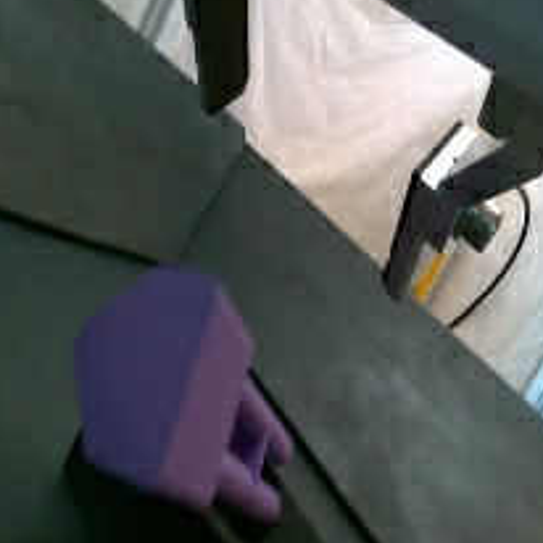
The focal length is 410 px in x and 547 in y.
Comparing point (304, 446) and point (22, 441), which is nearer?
point (22, 441)

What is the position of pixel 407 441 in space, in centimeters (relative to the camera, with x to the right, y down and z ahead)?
(12.9, 12.1, 39.3)

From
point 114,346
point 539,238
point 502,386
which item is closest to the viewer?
point 114,346

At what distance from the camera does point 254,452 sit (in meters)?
0.213

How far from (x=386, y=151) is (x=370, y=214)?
7.9cm

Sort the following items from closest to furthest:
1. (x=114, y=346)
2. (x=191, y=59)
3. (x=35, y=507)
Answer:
(x=114, y=346), (x=35, y=507), (x=191, y=59)

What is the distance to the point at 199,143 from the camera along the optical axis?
0.562 m

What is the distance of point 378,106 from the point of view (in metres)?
0.645

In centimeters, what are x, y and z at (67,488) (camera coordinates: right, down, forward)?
(-10.3, 8.3, 21.1)

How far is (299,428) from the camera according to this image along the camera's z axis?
398 millimetres

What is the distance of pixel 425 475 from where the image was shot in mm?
376

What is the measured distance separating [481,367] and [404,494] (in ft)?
0.481

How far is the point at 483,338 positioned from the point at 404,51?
0.353 metres

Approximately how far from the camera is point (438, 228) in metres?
0.104

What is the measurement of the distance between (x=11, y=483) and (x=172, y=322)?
121 mm

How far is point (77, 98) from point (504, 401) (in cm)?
49.1

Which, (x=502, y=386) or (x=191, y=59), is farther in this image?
(x=191, y=59)

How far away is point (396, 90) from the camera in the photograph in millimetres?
634

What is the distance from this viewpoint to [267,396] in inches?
16.61

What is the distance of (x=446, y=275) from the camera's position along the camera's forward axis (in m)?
0.573

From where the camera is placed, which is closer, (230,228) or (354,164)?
(230,228)

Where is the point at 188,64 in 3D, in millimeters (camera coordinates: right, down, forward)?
(-183, -343, 902)

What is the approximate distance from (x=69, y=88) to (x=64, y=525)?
32.5 cm
